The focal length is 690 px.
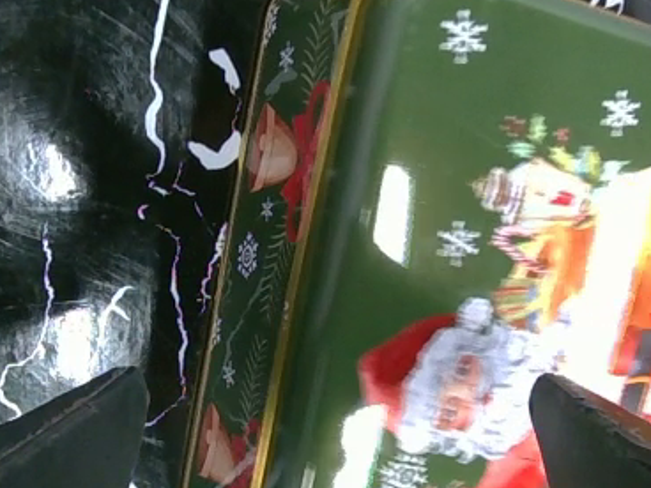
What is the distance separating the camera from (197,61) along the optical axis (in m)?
0.173

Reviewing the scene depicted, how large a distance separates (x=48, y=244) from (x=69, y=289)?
0.040ft

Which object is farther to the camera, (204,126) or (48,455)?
(204,126)

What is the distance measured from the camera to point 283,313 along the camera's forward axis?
0.496 ft

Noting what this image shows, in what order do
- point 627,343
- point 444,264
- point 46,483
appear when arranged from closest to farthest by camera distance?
point 46,483 < point 444,264 < point 627,343

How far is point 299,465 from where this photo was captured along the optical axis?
0.485 feet

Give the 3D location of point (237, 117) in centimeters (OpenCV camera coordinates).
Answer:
(-2.2, -3.2, 18.2)

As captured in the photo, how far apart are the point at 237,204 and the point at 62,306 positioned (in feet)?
0.165

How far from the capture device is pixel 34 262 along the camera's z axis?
164 mm

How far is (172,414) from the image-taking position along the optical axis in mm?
193

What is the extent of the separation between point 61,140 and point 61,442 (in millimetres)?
80

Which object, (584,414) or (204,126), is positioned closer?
(584,414)

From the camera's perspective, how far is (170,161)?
0.175 m

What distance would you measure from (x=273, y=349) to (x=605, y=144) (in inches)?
3.41

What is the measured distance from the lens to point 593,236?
6.19 inches

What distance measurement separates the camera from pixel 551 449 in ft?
0.445

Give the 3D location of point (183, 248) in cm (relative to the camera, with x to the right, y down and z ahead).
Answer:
(-3.7, 0.1, 18.3)

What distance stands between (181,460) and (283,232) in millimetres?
85

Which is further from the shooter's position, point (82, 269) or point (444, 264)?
point (82, 269)

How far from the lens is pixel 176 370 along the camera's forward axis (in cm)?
19.0

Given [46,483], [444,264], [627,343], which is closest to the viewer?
[46,483]

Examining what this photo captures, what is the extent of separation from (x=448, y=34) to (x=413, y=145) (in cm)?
2.2

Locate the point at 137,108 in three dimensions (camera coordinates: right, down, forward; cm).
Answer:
(-4.5, -3.2, 16.8)
